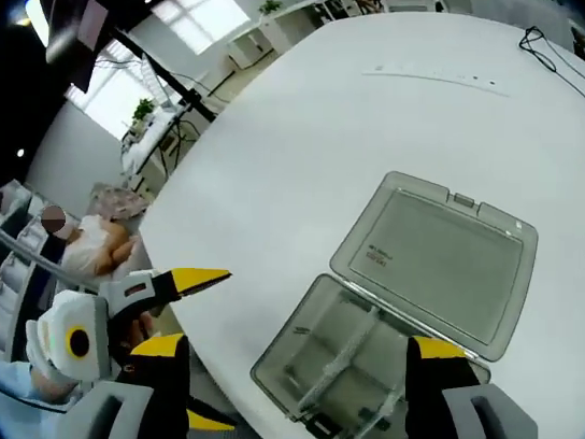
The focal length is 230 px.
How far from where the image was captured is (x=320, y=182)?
0.293 meters

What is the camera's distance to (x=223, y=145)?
1.690ft

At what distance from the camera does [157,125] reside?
76.0 cm

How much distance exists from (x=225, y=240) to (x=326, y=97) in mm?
323

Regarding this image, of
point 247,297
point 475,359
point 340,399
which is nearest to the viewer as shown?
point 475,359

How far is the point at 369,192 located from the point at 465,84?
0.915 ft

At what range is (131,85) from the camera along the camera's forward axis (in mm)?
2935

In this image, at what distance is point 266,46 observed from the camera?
363.5cm

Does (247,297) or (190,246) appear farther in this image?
(190,246)

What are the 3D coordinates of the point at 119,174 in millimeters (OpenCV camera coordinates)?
(-3400, -960, 3493)

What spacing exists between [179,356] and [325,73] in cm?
57.2

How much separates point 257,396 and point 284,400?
2.80 inches

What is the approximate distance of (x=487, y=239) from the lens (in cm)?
13.7

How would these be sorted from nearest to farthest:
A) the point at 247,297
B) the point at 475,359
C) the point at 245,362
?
the point at 475,359 < the point at 245,362 < the point at 247,297

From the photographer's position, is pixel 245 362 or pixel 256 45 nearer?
pixel 245 362

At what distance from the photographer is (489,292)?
0.118 m

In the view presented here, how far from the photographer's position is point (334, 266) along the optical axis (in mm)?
184

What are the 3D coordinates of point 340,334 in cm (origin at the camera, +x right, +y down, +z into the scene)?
(4.4, 10.5, 18.8)

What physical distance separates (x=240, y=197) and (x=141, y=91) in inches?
181.87

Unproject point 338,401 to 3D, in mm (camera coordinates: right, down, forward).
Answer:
(40, 163, 153)

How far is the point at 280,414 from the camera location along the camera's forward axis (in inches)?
6.65

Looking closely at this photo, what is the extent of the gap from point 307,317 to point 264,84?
669 millimetres

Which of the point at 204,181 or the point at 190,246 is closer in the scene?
the point at 190,246
